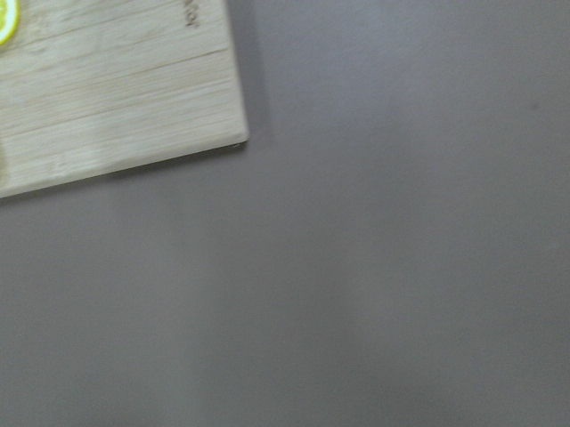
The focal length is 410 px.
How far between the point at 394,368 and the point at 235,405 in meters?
0.117

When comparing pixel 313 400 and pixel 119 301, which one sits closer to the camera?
pixel 313 400

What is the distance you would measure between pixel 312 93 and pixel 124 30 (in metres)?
0.147

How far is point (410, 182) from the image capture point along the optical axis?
28.9 centimetres

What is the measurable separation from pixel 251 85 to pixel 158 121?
2.88 inches

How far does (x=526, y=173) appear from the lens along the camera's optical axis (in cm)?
27.8

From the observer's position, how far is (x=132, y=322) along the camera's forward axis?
1.029 ft

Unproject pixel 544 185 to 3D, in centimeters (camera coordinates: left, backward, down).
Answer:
(-17.4, -27.7, -1.8)

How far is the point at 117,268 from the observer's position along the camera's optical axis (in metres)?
0.317

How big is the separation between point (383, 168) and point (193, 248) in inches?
5.94

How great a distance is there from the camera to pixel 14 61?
31.7cm

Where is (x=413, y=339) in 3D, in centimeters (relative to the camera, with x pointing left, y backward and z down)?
(-8.8, -28.5, 8.8)

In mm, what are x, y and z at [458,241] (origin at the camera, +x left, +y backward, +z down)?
(-118, -283, 20)

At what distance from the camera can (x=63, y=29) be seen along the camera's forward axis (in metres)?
0.312

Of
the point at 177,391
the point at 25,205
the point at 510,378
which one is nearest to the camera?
the point at 510,378

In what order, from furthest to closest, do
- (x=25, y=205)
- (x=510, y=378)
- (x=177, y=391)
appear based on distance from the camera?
(x=25, y=205)
(x=177, y=391)
(x=510, y=378)

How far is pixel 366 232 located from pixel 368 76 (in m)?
0.112

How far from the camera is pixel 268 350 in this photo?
0.298 metres

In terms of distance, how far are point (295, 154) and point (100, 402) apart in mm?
241

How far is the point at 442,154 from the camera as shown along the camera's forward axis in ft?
0.940

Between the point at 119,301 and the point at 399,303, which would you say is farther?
the point at 119,301

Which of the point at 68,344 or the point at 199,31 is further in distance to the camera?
the point at 68,344

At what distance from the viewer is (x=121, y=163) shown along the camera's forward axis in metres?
0.306
